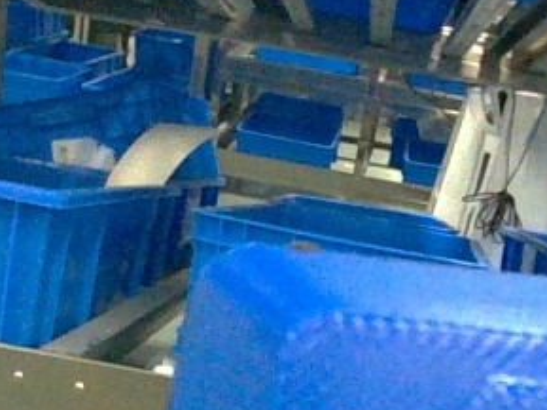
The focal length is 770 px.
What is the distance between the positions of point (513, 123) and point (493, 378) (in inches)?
74.34

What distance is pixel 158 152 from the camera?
1.191 meters

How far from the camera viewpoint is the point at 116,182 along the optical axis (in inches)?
46.17

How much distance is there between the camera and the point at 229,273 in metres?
0.079

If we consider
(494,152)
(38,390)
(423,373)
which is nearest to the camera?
(423,373)

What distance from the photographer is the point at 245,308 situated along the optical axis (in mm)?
70

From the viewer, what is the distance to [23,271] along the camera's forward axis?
0.752 metres

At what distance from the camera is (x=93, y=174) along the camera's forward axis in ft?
4.010

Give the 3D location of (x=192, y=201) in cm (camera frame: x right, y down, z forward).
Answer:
(-14.3, -0.5, 140.8)

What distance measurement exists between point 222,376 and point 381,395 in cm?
1.7

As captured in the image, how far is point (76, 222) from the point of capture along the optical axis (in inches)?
31.53

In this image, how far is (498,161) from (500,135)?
6.7 centimetres

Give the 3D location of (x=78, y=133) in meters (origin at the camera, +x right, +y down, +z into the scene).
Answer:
(-0.309, -0.115, 1.280)

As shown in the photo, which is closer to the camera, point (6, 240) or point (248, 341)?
point (248, 341)

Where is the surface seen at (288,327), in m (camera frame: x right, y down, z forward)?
(0.001, 0.010, 0.062)

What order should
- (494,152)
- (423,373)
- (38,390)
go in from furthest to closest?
1. (494,152)
2. (38,390)
3. (423,373)

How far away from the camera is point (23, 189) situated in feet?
2.391

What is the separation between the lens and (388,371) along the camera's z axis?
0.061 m

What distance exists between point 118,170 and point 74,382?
0.507 metres

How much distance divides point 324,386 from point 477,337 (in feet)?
0.044

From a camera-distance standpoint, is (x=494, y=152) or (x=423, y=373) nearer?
(x=423, y=373)
